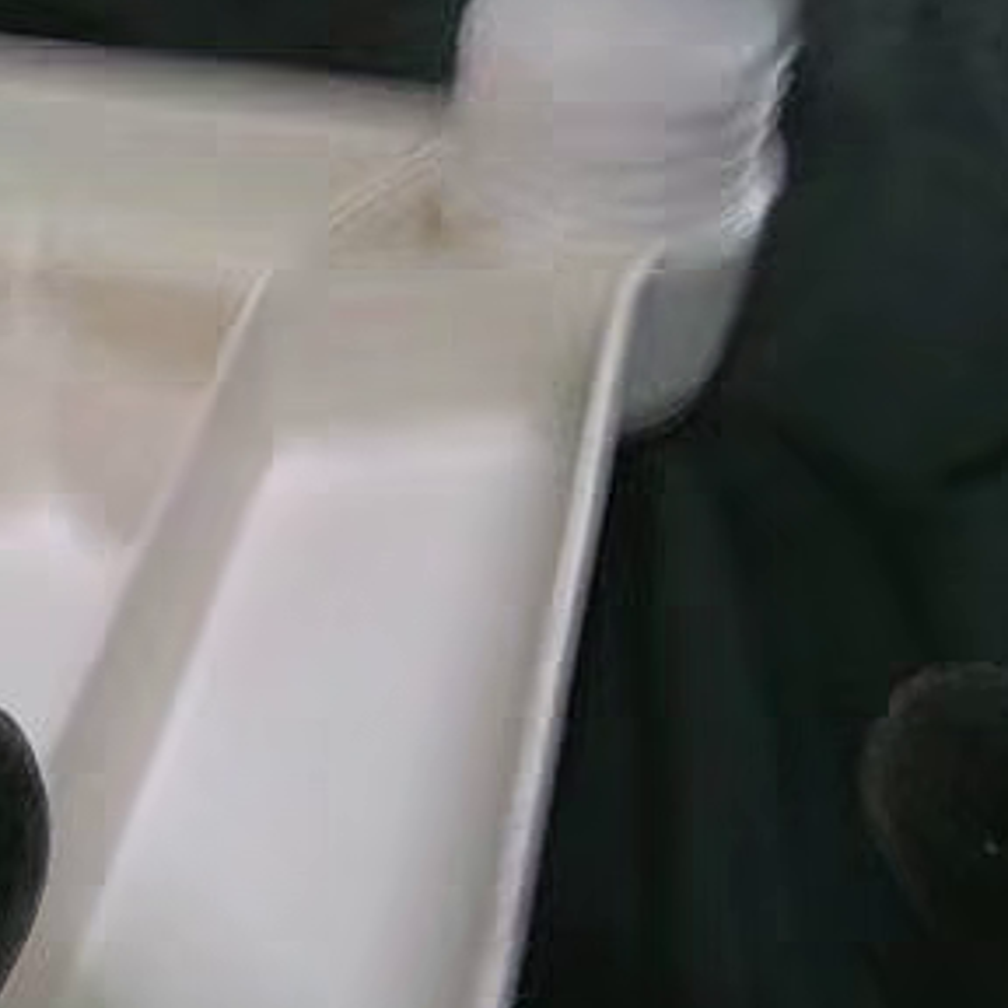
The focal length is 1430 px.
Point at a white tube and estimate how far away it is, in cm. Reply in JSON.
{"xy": [628, 15], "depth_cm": 19.6}
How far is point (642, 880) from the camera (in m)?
0.173
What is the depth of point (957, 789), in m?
0.092
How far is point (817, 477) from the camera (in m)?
0.224
